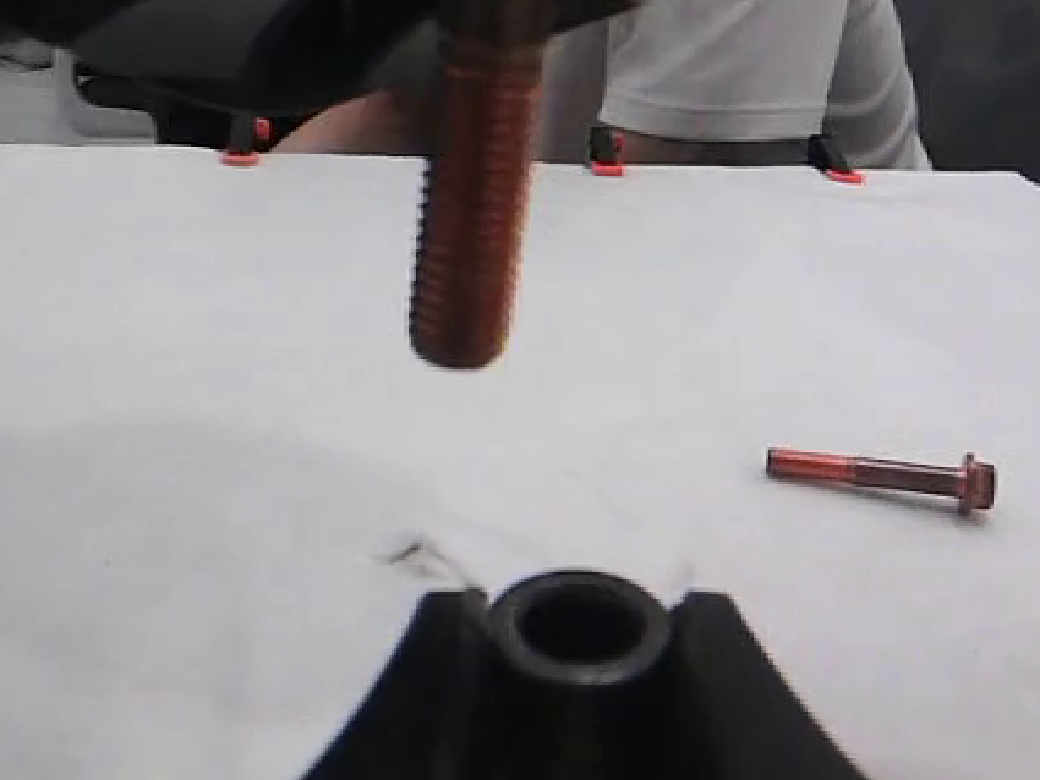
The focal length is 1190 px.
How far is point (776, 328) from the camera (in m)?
0.505
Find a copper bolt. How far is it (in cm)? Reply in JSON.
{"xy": [972, 482], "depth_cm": 39.0}
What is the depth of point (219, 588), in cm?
31.4
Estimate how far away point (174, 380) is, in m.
0.404
